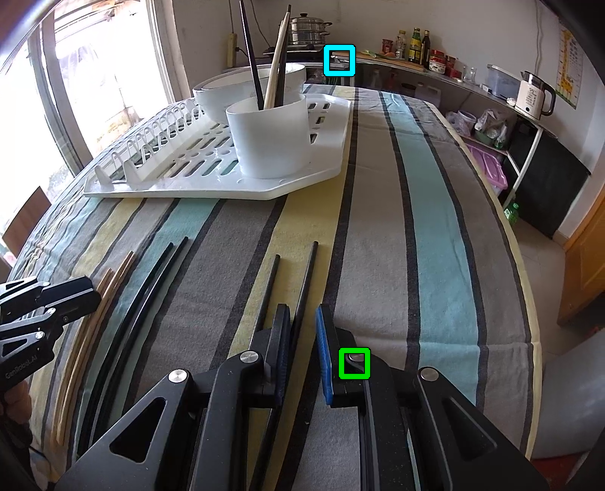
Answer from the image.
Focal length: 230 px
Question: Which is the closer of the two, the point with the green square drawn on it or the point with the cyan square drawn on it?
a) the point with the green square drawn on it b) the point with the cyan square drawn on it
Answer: a) the point with the green square drawn on it

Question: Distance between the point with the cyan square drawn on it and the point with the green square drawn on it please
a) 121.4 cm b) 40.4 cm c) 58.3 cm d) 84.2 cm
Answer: a) 121.4 cm

